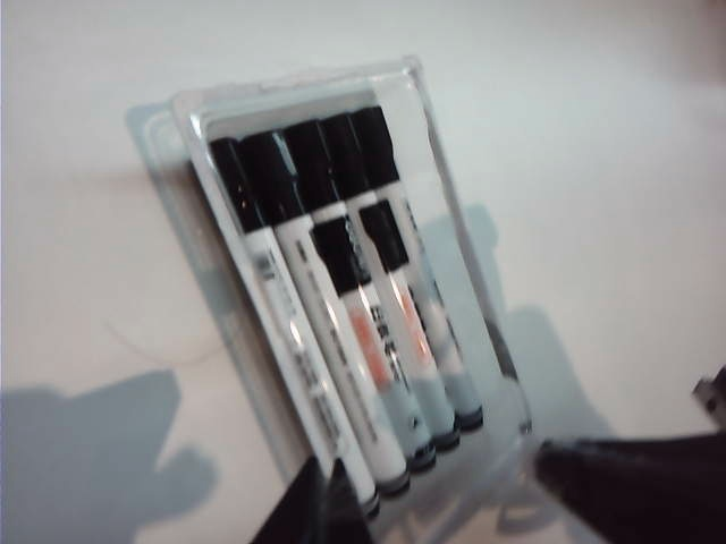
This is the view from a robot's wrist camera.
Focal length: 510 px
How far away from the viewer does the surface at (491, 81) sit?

roughly 27.4 cm

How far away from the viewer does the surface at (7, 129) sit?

roughly 14.0 cm

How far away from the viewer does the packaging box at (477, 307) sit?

roughly 25.0 cm

